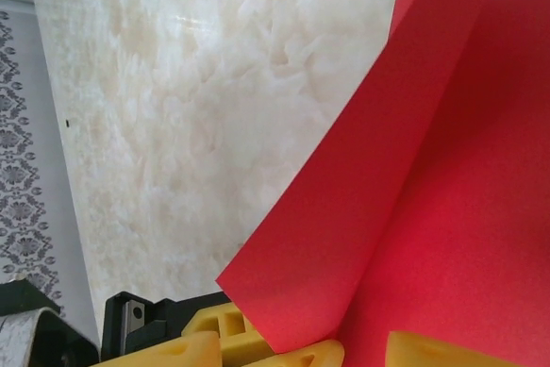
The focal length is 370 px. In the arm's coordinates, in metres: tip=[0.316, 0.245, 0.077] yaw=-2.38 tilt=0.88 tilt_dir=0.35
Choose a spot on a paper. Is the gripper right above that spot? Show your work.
Paper: at (453, 214)
Spot straight below the gripper: (421, 293)
Error right in the picture: about 0.010 m
Error up in the picture: about 0.029 m
Picture right, in the arm's axes = (cos(yaw), sin(yaw)) = (cos(-2.38), sin(-2.38)) = (-0.724, -0.690)
Picture up, in the arm's axes = (-sin(yaw), cos(yaw)) = (0.690, -0.724)
Move = error right * picture right + error up * picture up = 0.010 * (-0.724, -0.690) + 0.029 * (0.690, -0.724) = (0.013, -0.028) m
New position = tip + move = (0.316, 0.245) + (0.013, -0.028) = (0.329, 0.217) m
Length of the move = sqrt(0.013^2 + (-0.028)^2) = 0.031 m
Lined up (within 0.02 m)? 0.031 >= 0.02, so no
